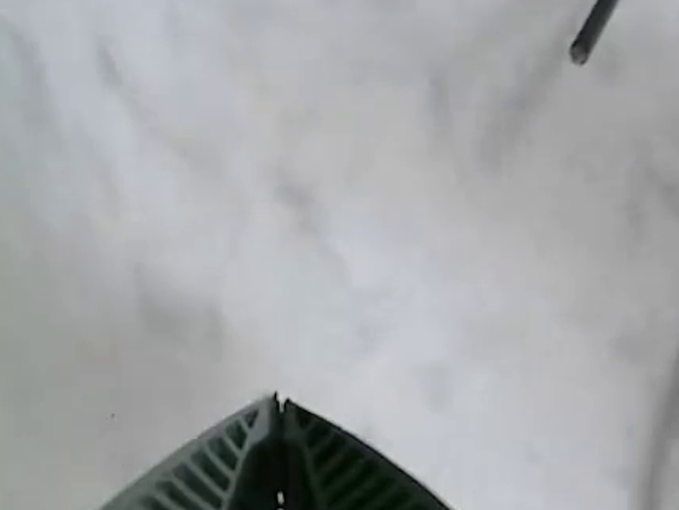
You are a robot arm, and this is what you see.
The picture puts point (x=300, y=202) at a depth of 16 cm.
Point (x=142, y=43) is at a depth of 17 cm.
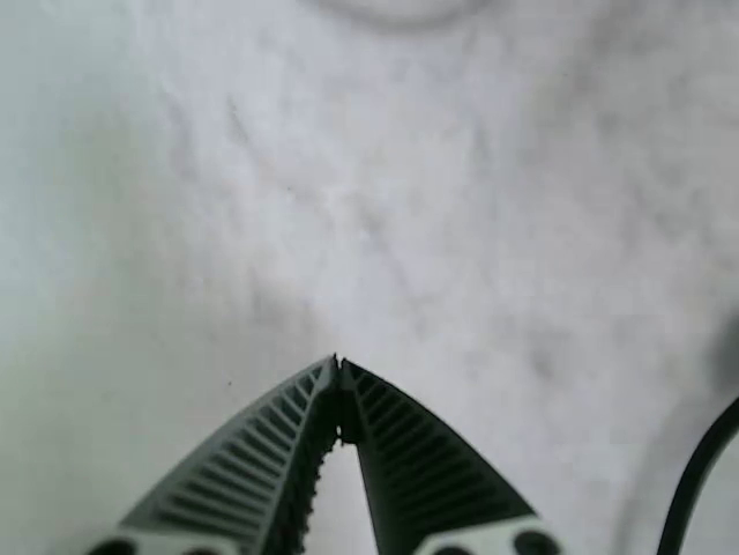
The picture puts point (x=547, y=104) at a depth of 15 cm.
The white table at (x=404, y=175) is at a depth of 15 cm.
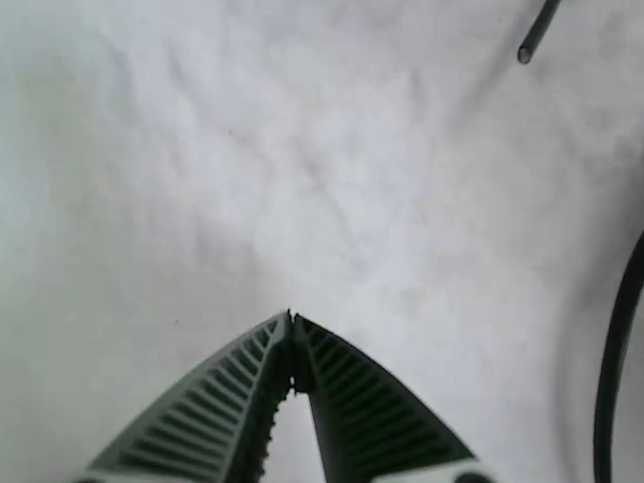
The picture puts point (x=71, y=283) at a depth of 17 cm.
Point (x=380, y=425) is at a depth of 9 cm.
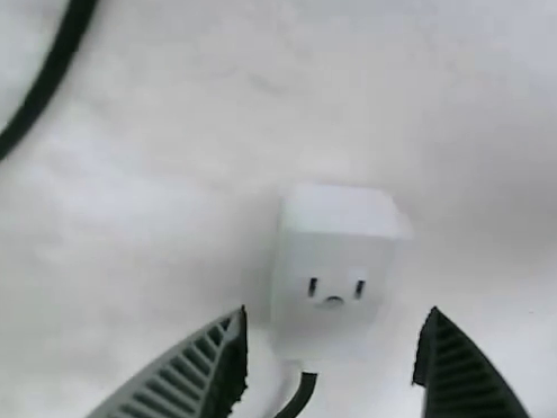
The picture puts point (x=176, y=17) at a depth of 11 cm.
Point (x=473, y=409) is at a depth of 9 cm.
